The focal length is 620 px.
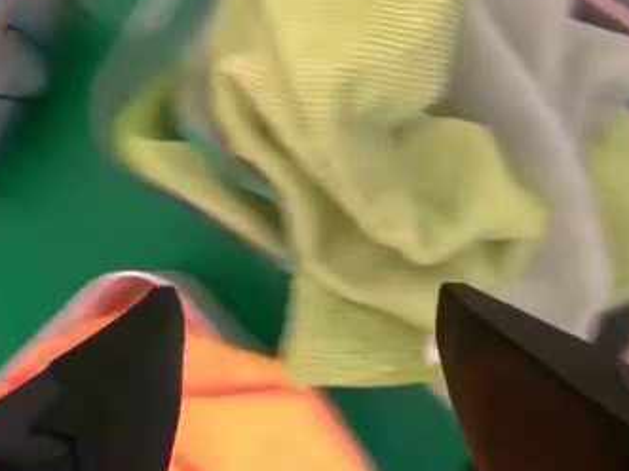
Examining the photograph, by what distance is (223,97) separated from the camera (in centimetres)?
21.9

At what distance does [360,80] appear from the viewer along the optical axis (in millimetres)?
192

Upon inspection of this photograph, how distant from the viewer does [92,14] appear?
32.8 centimetres

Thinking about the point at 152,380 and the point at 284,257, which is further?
the point at 284,257

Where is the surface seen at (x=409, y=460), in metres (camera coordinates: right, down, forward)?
(0.051, 0.122, 0.347)

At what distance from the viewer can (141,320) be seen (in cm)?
9.0

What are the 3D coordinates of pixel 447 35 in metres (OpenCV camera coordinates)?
(0.039, -0.060, 0.189)

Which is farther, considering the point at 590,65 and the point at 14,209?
the point at 14,209

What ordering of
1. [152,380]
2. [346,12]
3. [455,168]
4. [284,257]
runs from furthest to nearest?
1. [284,257]
2. [455,168]
3. [346,12]
4. [152,380]

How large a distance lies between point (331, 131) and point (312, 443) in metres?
0.12

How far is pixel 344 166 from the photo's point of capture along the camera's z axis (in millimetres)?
203

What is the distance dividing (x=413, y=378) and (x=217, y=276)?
0.14 metres

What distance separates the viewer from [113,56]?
33.0 centimetres

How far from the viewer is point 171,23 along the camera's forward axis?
330 millimetres

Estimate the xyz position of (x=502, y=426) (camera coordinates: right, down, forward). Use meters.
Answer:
(0.025, 0.025, 0.086)

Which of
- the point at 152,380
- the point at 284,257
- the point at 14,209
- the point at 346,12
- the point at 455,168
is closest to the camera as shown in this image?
the point at 152,380

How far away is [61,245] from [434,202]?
0.22 m

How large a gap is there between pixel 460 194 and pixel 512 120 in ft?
0.15

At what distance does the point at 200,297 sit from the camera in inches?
13.42

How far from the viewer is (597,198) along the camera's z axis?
28.5cm

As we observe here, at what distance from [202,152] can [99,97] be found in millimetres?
126

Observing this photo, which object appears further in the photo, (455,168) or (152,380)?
(455,168)

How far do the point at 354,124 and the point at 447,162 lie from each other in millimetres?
43
